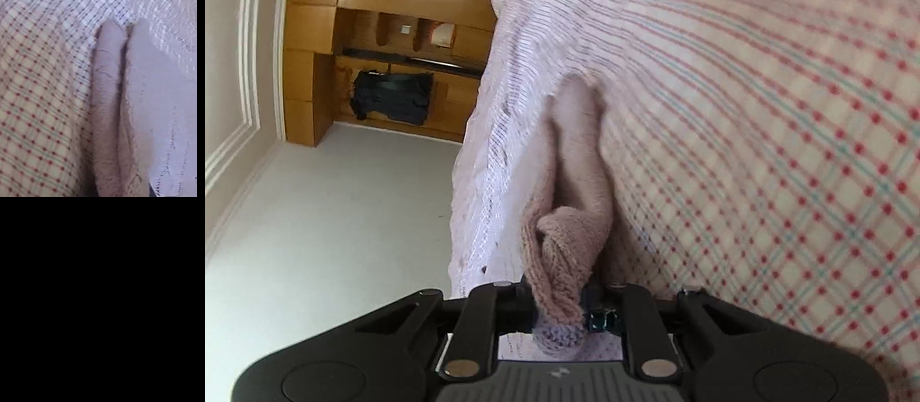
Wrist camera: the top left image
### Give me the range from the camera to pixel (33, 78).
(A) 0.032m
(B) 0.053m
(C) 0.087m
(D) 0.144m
(D)

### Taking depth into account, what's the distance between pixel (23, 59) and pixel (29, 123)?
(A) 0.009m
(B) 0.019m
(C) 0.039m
(C)

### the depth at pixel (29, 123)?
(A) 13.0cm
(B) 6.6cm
(A)

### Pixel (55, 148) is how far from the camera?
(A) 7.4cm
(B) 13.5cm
(B)

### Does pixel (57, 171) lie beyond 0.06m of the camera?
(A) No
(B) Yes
(B)

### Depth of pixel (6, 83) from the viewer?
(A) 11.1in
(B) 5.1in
(B)

